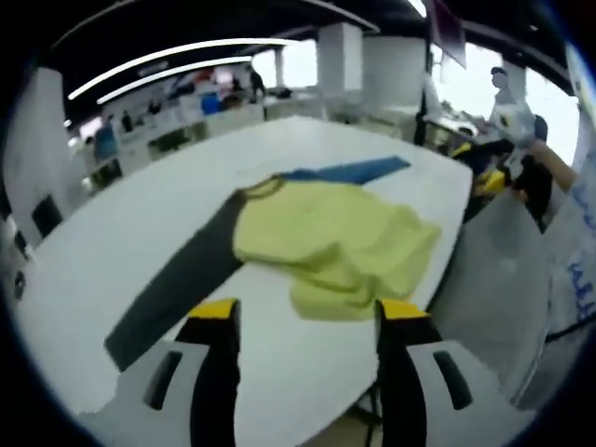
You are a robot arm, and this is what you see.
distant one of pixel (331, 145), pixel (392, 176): Pixel (331, 145)
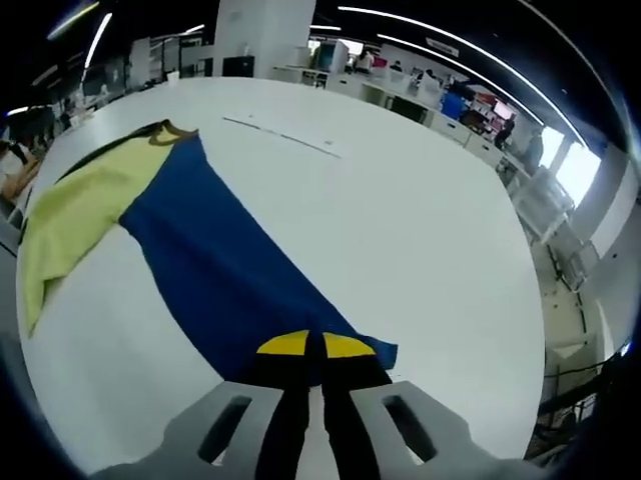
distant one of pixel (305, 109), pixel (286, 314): Pixel (305, 109)
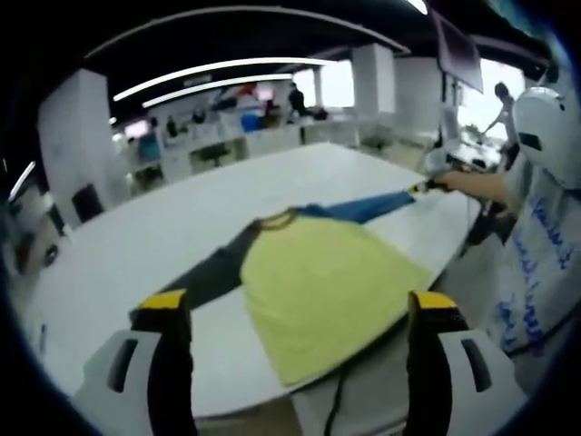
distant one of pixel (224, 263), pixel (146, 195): Pixel (146, 195)
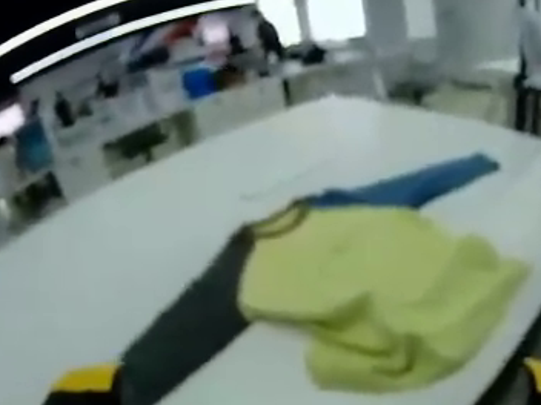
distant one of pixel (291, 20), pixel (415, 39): Pixel (291, 20)
